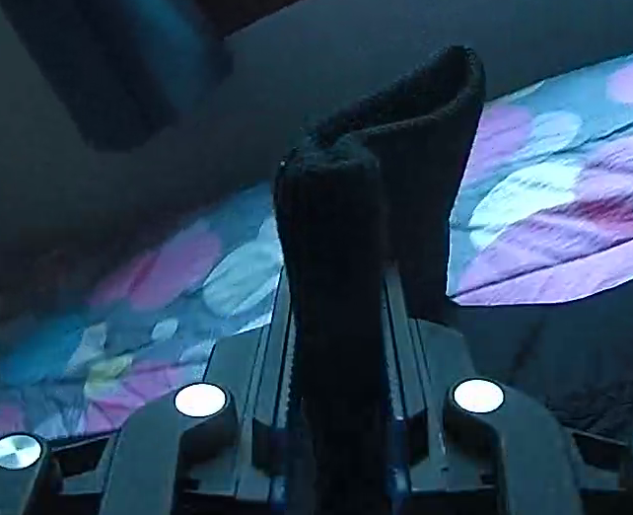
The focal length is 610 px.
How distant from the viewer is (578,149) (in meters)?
0.546

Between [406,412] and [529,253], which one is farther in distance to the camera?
[529,253]

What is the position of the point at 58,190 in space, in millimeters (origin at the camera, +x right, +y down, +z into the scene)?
(-531, -120, 1186)

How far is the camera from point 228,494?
0.078 metres

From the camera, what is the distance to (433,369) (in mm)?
93

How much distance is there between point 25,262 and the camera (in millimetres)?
1206

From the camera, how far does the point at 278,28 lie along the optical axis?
904 mm

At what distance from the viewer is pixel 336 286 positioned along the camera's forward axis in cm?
10.2

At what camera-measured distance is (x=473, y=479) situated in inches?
3.02

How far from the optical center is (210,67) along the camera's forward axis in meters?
0.934

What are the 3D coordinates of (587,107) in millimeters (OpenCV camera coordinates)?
(284, -149, 587)

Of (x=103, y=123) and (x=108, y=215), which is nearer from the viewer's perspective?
(x=103, y=123)

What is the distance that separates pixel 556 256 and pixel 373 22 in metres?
0.532

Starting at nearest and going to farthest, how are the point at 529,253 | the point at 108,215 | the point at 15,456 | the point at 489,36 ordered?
the point at 15,456 < the point at 529,253 < the point at 489,36 < the point at 108,215

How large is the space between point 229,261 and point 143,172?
1.492ft

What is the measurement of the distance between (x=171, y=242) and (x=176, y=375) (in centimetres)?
31.4

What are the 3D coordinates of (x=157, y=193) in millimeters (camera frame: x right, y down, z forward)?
(-299, -113, 1126)

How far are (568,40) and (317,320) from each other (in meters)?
0.853

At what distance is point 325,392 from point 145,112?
0.841 meters

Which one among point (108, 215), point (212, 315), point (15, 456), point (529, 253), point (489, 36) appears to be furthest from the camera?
point (108, 215)

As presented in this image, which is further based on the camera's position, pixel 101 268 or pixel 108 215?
pixel 108 215

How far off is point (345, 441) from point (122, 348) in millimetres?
635

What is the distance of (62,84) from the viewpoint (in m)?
0.879
